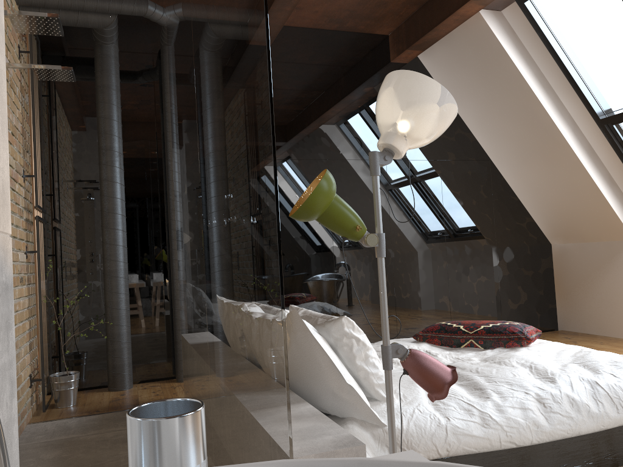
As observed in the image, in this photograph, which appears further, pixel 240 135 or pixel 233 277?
pixel 233 277

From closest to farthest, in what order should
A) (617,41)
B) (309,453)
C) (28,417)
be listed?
(309,453), (28,417), (617,41)

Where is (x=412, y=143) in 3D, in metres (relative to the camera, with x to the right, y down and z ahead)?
(0.32, -0.28, 1.68)

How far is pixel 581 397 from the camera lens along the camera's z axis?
2388mm

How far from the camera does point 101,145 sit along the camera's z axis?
15.0 feet

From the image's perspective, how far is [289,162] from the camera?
5.37m

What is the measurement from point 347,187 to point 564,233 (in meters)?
2.56

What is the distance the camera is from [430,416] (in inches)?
84.5

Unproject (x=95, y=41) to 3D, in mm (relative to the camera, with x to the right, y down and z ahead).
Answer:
(-1847, -1649, 4620)

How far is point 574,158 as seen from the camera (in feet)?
17.1

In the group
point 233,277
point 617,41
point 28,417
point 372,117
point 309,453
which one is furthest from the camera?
point 372,117

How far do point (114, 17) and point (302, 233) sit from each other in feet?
8.21

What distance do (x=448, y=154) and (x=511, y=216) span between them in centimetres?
106

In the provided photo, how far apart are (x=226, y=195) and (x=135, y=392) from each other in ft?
9.62

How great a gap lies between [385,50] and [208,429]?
4427 millimetres

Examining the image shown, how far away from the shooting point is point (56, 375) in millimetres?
4161

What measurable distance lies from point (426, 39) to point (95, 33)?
9.90ft

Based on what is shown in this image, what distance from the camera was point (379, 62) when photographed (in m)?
5.77

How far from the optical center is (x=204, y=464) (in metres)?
0.51

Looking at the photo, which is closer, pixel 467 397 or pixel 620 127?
pixel 467 397

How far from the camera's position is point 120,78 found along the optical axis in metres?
4.89

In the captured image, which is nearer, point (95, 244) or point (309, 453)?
point (309, 453)

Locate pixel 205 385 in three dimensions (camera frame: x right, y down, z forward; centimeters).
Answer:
(-57, 81, 289)
